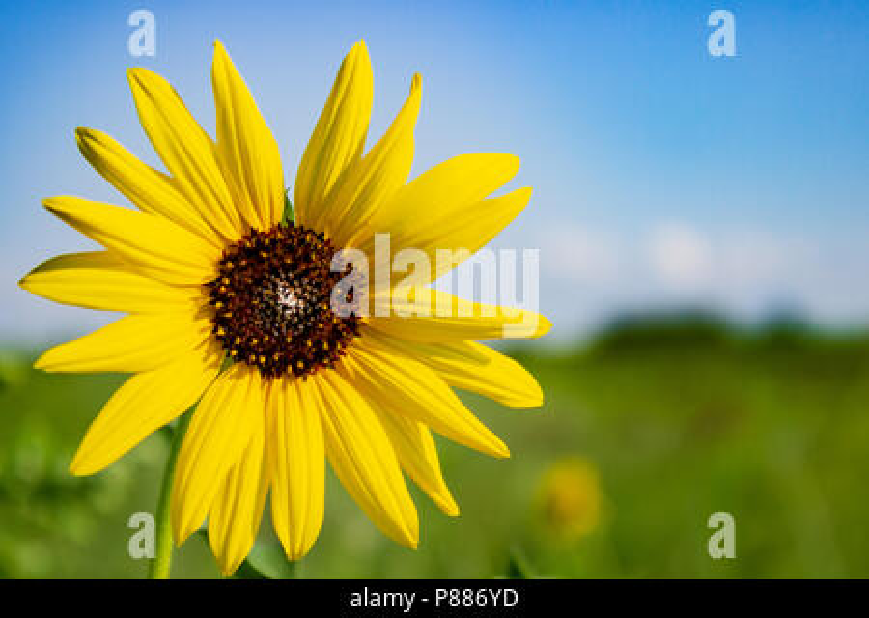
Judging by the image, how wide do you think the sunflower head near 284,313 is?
about 9.8 centimetres
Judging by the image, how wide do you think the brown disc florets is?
about 2.9 centimetres
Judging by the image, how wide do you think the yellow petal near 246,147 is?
about 1.0 centimetres
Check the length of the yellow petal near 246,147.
about 3.4 centimetres
